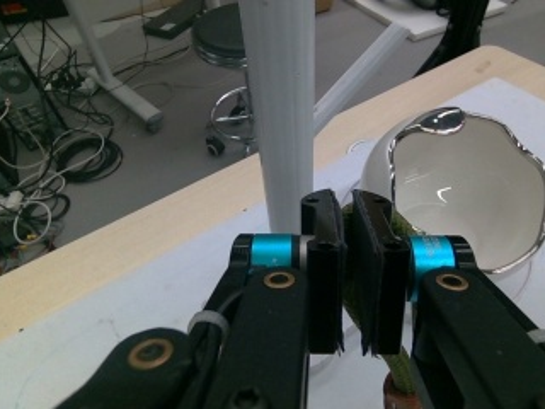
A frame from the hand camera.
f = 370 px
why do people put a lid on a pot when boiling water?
it traps the heat so the water boils faster.
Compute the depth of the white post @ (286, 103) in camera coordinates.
0.12 m
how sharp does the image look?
a bit soft and grainy
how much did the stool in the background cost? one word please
unknown
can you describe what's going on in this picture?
a black gripper with shiny blue parts is reaching over a light wooden table with a white covering. near it there's a white ceramic vessel with a silver wavy rim, and something green and brown is partly hidden behind the jaws. in the background there's a grey floor with a round stool and a messy pile of cables.
